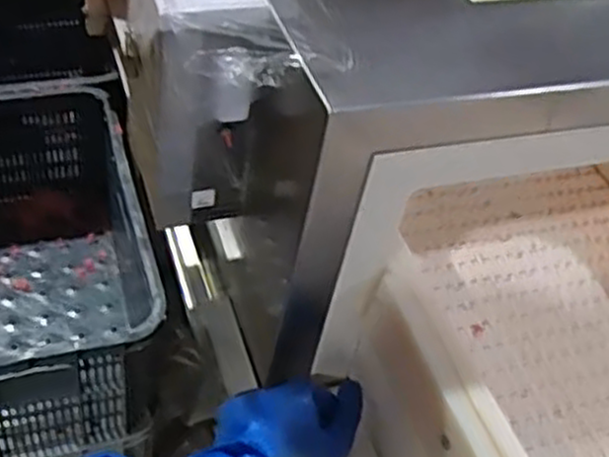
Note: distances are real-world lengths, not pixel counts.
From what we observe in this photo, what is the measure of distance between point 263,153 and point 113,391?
0.549m

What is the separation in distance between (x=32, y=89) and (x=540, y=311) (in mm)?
848

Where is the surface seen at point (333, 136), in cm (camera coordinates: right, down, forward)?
(1.8, -5.8, 48.5)

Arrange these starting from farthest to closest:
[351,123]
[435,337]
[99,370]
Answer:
[99,370] → [435,337] → [351,123]

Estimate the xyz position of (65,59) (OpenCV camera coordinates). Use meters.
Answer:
(-0.518, -0.365, 1.606)

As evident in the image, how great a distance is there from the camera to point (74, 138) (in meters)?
1.334

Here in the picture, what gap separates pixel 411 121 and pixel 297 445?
0.280 metres

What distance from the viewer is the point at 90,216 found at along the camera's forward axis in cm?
143.9

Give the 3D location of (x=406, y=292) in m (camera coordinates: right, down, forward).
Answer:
(0.076, 0.048, 0.597)

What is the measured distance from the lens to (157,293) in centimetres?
98.7

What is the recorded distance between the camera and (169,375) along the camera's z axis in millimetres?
1252

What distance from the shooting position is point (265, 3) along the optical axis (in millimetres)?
535

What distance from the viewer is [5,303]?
3.954 ft

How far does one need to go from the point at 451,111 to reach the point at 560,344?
15.00 inches

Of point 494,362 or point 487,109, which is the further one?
point 494,362

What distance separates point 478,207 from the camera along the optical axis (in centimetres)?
90.3

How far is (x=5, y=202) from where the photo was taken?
4.452 ft

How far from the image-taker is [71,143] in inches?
52.77

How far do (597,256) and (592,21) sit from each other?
35.3 centimetres

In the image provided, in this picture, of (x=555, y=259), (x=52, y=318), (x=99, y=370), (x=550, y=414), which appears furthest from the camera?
(x=52, y=318)

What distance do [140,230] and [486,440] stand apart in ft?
2.133

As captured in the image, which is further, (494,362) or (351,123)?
(494,362)

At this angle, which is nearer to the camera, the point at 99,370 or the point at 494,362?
the point at 494,362
